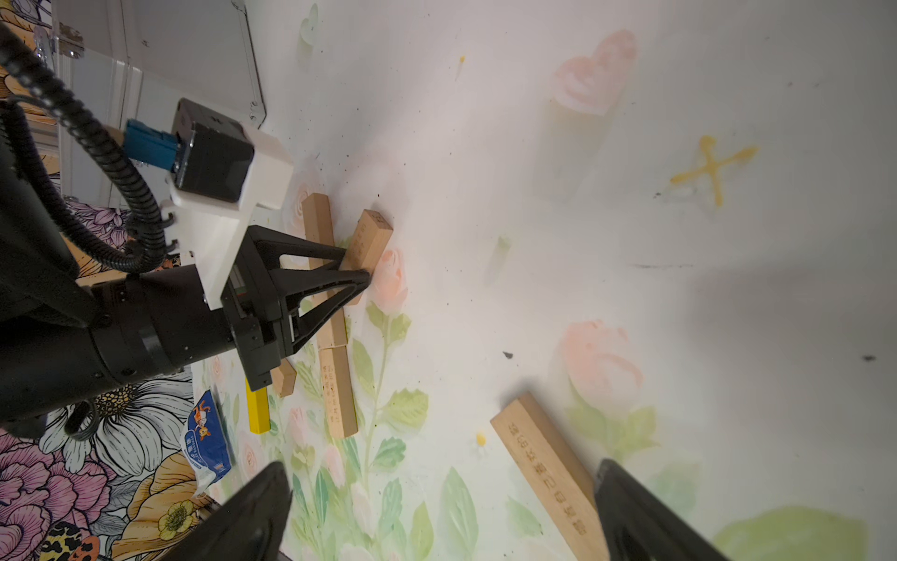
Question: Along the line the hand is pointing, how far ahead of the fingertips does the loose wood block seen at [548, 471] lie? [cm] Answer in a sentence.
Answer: The loose wood block seen at [548, 471] lies ahead of the gripper tips, along the gripper axis, by 4.4 centimeters.

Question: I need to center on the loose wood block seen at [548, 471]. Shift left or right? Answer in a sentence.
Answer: The loose wood block seen at [548, 471] lies to the gripper's right.

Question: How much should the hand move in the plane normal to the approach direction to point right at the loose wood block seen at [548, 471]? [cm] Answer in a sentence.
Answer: To line the gripper up with the loose wood block seen at [548, 471] in its own frame, it should move 5.4 centimeters to the right and 6.0 centimeters down.

